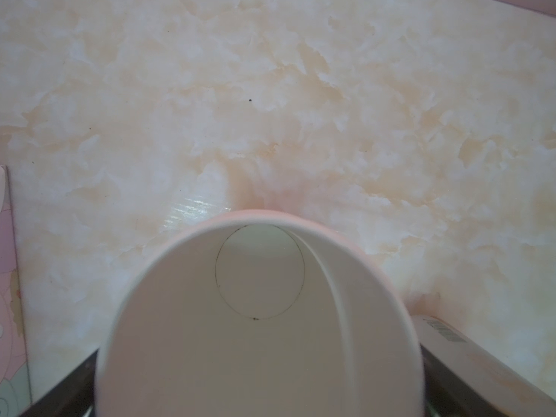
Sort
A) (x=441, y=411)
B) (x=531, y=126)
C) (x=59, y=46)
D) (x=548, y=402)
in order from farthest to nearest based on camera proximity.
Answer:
(x=531, y=126)
(x=59, y=46)
(x=548, y=402)
(x=441, y=411)

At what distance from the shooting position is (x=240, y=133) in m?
0.188

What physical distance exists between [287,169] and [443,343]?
0.140 metres

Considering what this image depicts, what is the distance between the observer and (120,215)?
186mm

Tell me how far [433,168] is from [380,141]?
0.045 metres

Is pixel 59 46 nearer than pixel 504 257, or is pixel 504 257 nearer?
pixel 59 46

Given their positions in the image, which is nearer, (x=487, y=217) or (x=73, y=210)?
(x=73, y=210)

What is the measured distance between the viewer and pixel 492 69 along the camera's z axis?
19.9 centimetres

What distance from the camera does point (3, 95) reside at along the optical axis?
0.173 m

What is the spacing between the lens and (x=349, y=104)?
0.193 m

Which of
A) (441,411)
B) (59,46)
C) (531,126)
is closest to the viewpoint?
(441,411)

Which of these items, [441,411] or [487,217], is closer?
[441,411]

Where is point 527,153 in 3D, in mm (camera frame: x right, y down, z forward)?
(189, -40, 206)

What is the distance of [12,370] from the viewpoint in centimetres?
17.7

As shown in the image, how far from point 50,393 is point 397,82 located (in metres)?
0.238

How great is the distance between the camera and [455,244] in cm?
20.6

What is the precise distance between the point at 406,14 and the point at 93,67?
241mm

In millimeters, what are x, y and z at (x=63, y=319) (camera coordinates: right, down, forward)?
(-167, 80, 189)

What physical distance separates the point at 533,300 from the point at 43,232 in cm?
38.0

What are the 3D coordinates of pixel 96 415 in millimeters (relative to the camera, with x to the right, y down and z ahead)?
(-49, 52, 68)

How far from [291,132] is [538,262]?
8.29 inches

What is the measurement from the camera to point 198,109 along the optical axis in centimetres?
18.5

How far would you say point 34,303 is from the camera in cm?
18.6
